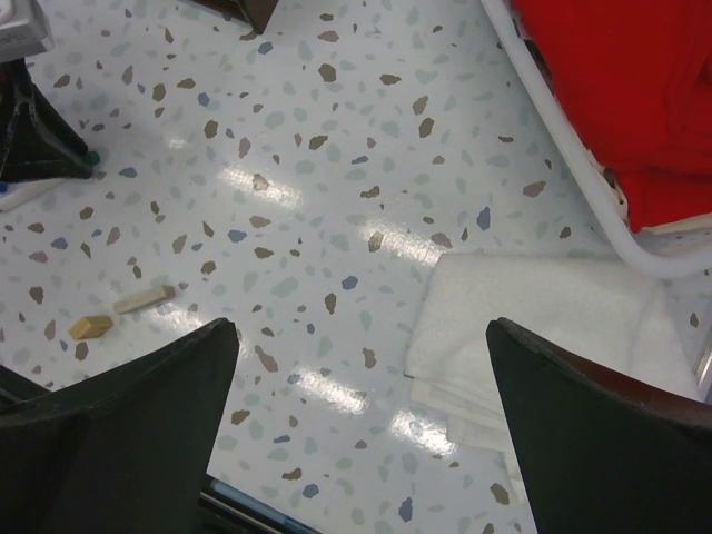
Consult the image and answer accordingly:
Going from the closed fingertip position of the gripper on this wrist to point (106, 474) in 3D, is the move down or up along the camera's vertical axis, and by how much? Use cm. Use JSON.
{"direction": "down", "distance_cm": 1.7}

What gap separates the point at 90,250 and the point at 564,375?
1.570 feet

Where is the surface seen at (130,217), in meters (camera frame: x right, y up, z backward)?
(-0.238, 0.057, -0.441)

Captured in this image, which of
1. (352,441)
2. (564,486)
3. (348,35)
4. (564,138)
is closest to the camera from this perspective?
(564,486)

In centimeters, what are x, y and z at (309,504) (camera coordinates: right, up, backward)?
(-5.1, -21.4, -40.4)

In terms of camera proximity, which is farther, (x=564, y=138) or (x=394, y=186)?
(x=394, y=186)

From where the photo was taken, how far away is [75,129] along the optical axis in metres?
0.455

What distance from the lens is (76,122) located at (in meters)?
0.455

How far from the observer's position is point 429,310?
1.251 ft

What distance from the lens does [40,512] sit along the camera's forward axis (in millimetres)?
64

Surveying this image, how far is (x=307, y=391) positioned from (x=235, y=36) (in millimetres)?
363

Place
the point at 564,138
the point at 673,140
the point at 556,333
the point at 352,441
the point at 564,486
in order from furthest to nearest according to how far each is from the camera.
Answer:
the point at 352,441, the point at 556,333, the point at 564,138, the point at 673,140, the point at 564,486

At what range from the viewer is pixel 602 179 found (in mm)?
296

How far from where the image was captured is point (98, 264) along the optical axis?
1.448 ft

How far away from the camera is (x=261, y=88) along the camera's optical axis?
43.7 centimetres

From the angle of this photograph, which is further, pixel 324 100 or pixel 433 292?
pixel 324 100

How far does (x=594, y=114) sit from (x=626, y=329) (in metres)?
0.180

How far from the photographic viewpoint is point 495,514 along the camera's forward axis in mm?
387

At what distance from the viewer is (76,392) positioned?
8.4 cm

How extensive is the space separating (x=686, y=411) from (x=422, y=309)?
1.039 feet

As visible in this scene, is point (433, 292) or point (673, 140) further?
point (433, 292)

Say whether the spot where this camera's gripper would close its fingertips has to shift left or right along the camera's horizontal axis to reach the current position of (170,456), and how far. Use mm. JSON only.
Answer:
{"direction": "left", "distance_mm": 43}

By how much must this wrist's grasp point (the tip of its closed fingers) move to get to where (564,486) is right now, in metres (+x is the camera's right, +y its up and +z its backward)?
(0.044, -0.028, 0.057)

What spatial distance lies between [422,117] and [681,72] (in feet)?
0.687

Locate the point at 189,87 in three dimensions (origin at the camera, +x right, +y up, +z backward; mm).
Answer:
(-179, 191, -445)

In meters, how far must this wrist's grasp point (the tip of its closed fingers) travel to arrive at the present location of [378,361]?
0.265

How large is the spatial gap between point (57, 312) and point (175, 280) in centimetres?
13.1
